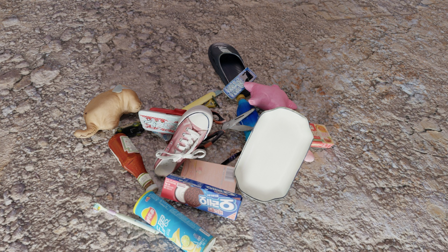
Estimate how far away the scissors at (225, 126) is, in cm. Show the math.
Edge pixels: (197, 148), (254, 108)
True size across the line of sight ≈ 21.2 cm
Size in pixels = √((254 − 197)² + (148 − 108)²) = 70 px
Focal length ≈ 320 px
Depth = focal length × true size / size in pixels = 320 × 21.2 / 70 = 96.9 cm
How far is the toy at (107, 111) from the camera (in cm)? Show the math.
Edge pixels: (74, 135), (134, 91)
True size across the line of sight ≈ 23.0 cm
Size in pixels = √((134 − 74)² + (135 − 91)²) = 74 px
Depth = focal length × true size / size in pixels = 320 × 23.0 / 74 = 99.5 cm
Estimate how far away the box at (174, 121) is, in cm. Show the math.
Edge pixels: (139, 119), (212, 120)
True size across the line of sight ≈ 21.5 cm
Size in pixels = √((212 − 139)² + (120 − 119)²) = 73 px
Depth = focal length × true size / size in pixels = 320 × 21.5 / 73 = 94.2 cm
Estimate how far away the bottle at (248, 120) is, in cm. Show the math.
Edge pixels: (240, 93), (246, 140)
True size across the line of sight ≈ 14.4 cm
Size in pixels = √((246 − 240)² + (140 − 93)²) = 47 px
Depth = focal length × true size / size in pixels = 320 × 14.4 / 47 = 98.0 cm
